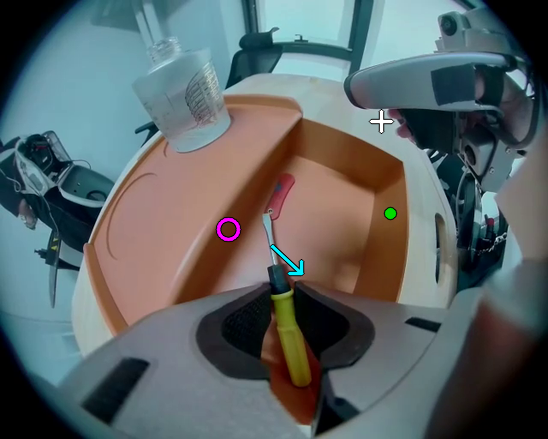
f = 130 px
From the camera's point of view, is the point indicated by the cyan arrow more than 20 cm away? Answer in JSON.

{"estimate": false}

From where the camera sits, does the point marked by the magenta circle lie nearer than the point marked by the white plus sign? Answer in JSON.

{"estimate": true}

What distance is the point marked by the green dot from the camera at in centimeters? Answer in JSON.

{"estimate_cm": 10.2}

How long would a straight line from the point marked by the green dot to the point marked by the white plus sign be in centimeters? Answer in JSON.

{"estimate_cm": 34.9}

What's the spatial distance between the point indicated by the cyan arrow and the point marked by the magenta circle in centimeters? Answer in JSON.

{"estimate_cm": 7.7}

